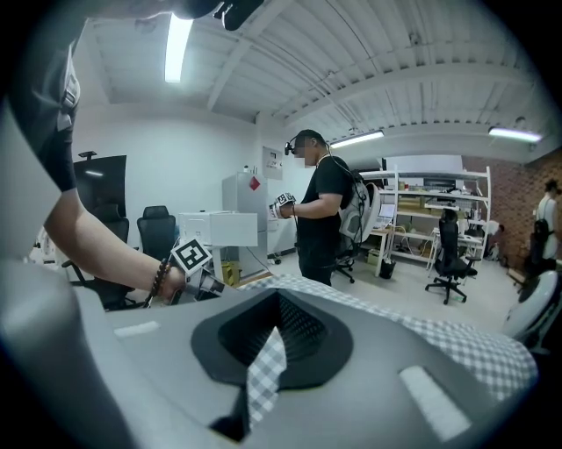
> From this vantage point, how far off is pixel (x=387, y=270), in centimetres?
Roughly 174.6 cm from the viewpoint.
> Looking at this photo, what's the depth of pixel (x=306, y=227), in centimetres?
87.8 cm.
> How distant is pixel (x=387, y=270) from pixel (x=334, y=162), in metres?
Somewhere around 2.040 m.
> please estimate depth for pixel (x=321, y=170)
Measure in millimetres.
Close to 747 mm.
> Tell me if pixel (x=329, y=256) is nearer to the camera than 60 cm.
No.
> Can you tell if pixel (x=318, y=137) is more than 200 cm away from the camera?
No.
